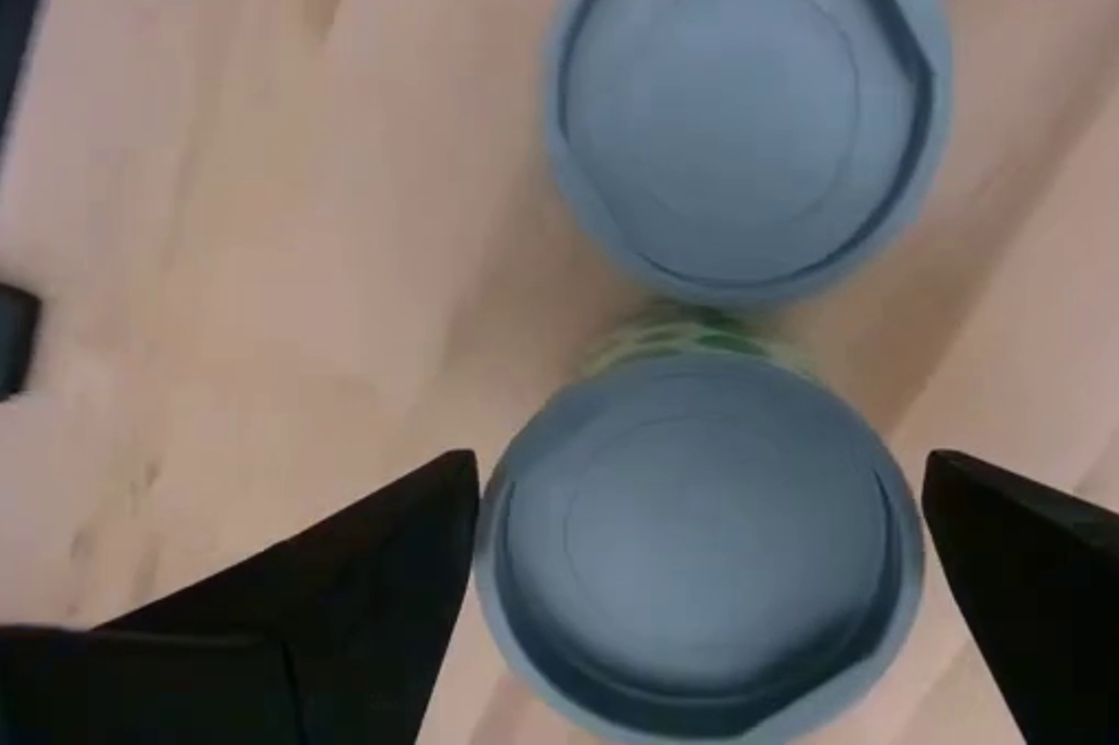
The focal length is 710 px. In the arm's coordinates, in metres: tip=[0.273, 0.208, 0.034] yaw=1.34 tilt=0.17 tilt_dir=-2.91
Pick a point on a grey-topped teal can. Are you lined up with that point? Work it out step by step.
Grey-topped teal can: pixel (750, 86)
Spot straight below the gripper: (714, 474)
Gap right in the image ≈ 0.005 m
Gap up in the image ≈ 0.058 m
Image right, in the arm's axes = (cos(yaw), sin(yaw)) = (cos(1.34), sin(1.34)) = (0.229, 0.973)
Image up, in the arm's axes = (-sin(yaw), cos(yaw)) = (-0.973, 0.229)
Move = gap right × image right + gap up × image up = 0.005 × (0.229, 0.973) + 0.058 × (-0.973, 0.229) = (-0.055, 0.018) m
Target = tip + move = (0.273, 0.208) + (-0.055, 0.018) = (0.218, 0.226) m
Length of the move = √((-0.055)² + 0.018²) = 0.058 m
Lined up (within 0.02 m)? 0.058 ≥ 0.02, so no
